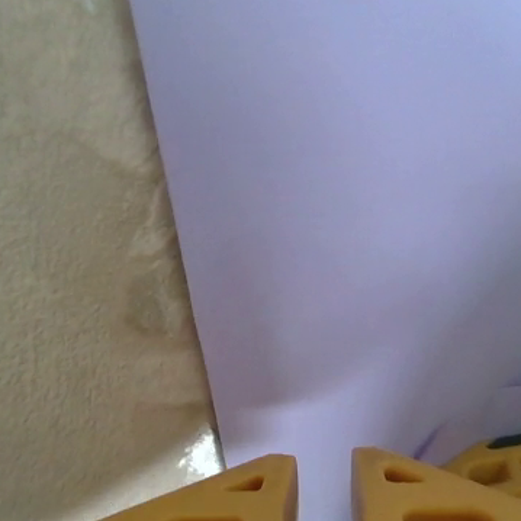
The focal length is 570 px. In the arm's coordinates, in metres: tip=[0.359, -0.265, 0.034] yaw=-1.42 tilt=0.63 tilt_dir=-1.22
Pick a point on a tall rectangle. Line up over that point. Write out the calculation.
Tall rectangle: at (364, 185)
Spot straight below the gripper: (266, 423)
Error right in the picture ≈ 0.021 m
Error up in the picture ≈ 0.043 m
Picture right, in the arm's axes = (cos(yaw), sin(yaw)) = (cos(-1.42), sin(-1.42)) = (0.150, -0.989)
Picture up, in the arm's axes = (-sin(yaw), cos(yaw)) = (0.989, 0.150)
Move = error right × picture right + error up × picture up = 0.021 × (0.150, -0.989) + 0.043 × (0.989, 0.150) = (0.046, -0.014) m
New position = tip + move = (0.359, -0.265) + (0.046, -0.014) = (0.405, -0.279) m
Distance to move = √(0.046² + (-0.014)²) = 0.048 m
Already lined up (within 0.02 m)? 0.048 ≥ 0.02, so no
